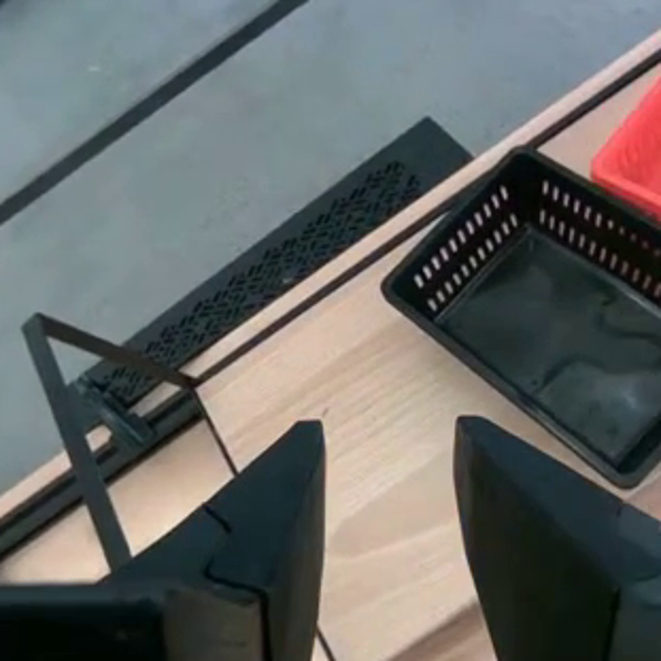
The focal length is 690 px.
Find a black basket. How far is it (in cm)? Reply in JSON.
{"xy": [587, 313], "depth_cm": 38.6}
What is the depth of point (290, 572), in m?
0.070
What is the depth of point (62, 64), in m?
2.125
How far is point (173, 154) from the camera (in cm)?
181.3
